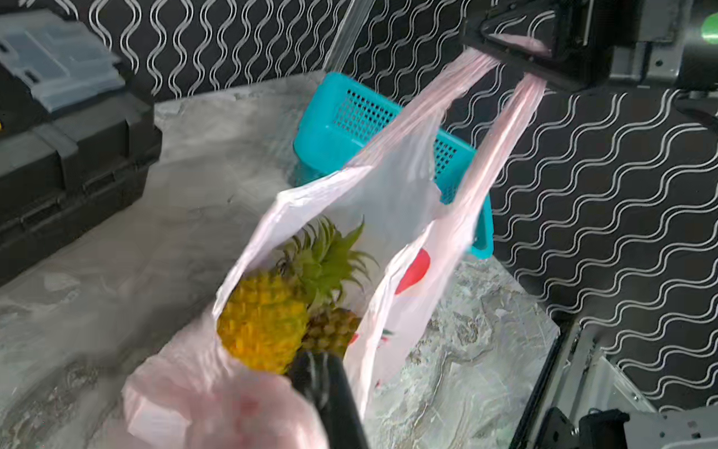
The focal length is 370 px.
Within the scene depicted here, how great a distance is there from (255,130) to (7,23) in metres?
0.379

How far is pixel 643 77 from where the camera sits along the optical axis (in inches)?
8.65

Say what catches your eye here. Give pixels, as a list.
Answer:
- yellow pineapple [264,329]

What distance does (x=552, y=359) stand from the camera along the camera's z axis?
721 millimetres

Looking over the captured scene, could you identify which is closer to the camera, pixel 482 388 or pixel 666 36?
pixel 666 36

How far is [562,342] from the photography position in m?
0.754

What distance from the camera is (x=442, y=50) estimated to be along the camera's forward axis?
0.738 meters

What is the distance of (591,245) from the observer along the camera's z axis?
0.716m

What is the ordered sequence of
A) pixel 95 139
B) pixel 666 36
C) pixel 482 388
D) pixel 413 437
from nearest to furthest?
1. pixel 666 36
2. pixel 95 139
3. pixel 413 437
4. pixel 482 388

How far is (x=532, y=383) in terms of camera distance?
2.184 feet

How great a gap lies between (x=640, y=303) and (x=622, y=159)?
0.781 feet

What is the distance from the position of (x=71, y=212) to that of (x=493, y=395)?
601 millimetres

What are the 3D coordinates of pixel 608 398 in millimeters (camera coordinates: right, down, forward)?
(416, 266, 728)

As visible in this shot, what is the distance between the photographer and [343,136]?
75.9 cm

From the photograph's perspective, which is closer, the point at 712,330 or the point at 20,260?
the point at 20,260

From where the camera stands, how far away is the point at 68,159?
0.309 metres

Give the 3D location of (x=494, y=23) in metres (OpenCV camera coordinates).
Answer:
(0.090, -0.126, 0.244)

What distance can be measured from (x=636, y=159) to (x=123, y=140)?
2.377 feet
